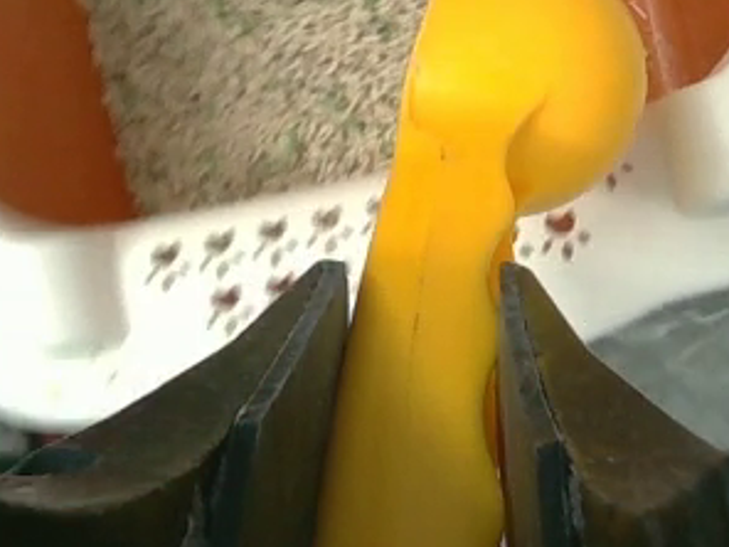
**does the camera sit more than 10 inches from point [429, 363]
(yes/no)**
No.

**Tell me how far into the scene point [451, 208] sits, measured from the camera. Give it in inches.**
6.0 inches, roughly.

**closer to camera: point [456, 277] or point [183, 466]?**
Closer: point [183, 466]

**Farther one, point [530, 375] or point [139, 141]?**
It would be point [139, 141].

